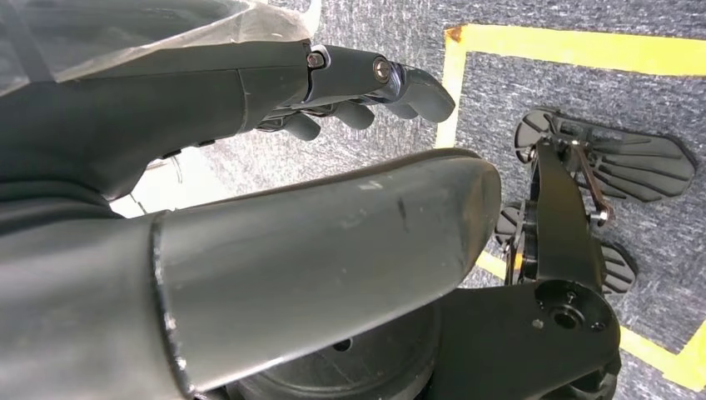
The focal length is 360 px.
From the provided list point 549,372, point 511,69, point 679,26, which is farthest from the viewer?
point 511,69

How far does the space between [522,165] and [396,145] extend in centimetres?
29.1

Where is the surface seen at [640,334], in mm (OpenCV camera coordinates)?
(450, 207, 560)

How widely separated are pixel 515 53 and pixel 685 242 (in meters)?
0.348

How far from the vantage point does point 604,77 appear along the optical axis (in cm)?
47.7

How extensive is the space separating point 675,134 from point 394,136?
0.489 m

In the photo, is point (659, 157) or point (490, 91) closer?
point (659, 157)

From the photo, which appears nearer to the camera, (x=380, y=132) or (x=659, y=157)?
(x=659, y=157)

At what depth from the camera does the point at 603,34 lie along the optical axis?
463mm

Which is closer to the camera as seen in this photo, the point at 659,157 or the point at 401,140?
the point at 659,157

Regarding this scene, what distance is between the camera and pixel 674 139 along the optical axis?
0.440 metres

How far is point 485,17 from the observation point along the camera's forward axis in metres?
0.569

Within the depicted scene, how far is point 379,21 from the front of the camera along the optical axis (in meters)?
0.732

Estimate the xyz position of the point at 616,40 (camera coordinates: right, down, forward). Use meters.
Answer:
(0.335, -0.207, 0.455)

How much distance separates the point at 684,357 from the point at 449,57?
59.2 centimetres

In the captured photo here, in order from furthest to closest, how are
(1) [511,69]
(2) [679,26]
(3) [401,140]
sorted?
(3) [401,140] → (1) [511,69] → (2) [679,26]

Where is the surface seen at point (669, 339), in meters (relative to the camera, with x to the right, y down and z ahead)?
(0.470, 0.204, 0.532)

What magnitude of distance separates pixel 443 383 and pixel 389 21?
2.298ft

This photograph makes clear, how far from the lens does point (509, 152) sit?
0.616 meters

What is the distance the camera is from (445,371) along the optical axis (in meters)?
0.180

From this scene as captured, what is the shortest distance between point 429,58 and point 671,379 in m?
0.656

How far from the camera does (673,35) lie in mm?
414

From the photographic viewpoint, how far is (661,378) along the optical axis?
561 millimetres
